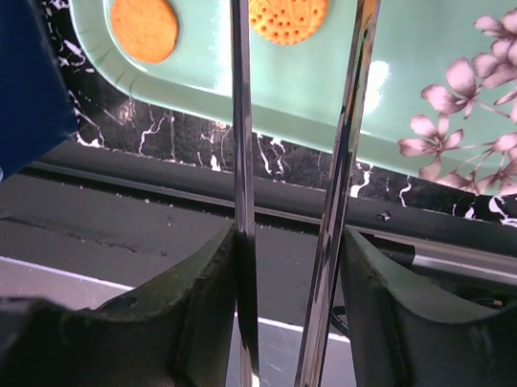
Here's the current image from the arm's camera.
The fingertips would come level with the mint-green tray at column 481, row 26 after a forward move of 11 centimetres.
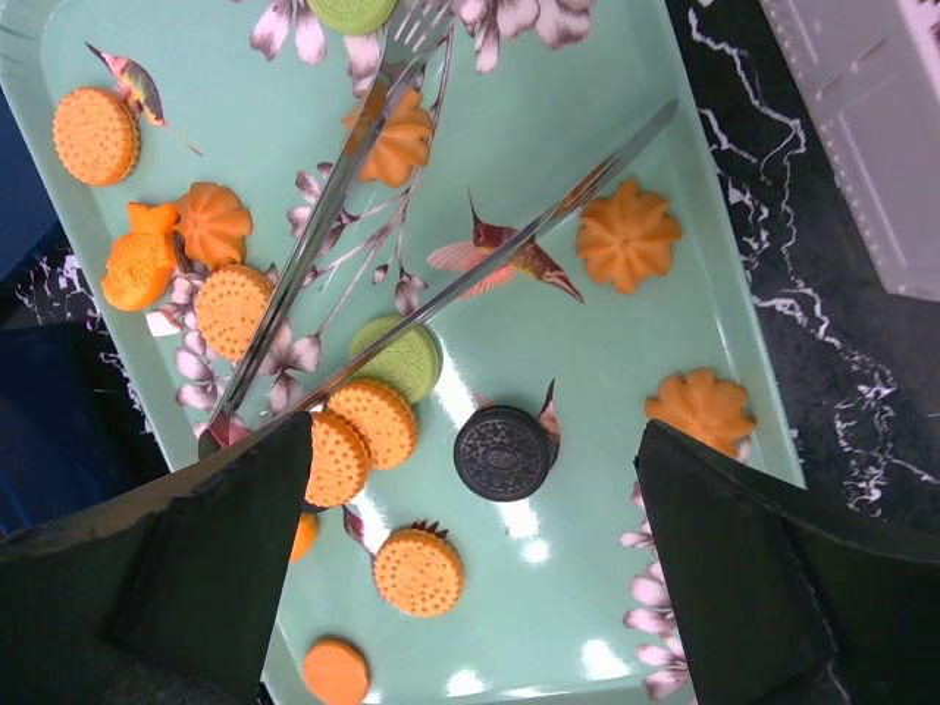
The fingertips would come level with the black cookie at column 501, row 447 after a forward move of 6 centimetres.
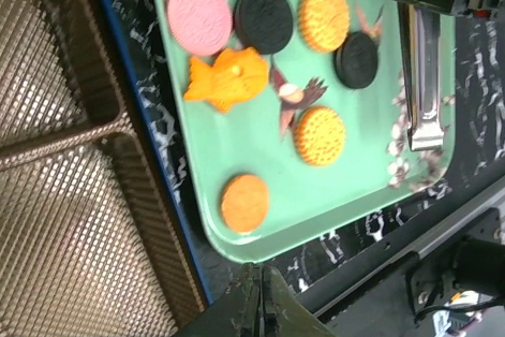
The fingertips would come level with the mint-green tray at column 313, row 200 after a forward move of 16 centimetres.
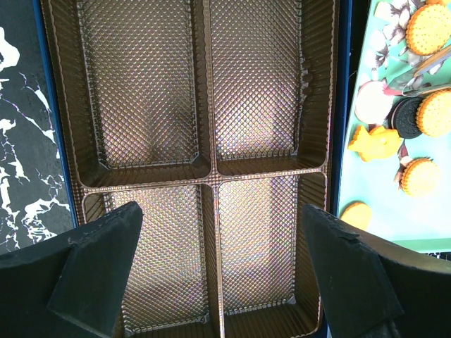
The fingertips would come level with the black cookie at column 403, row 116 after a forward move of 16 centimetres.
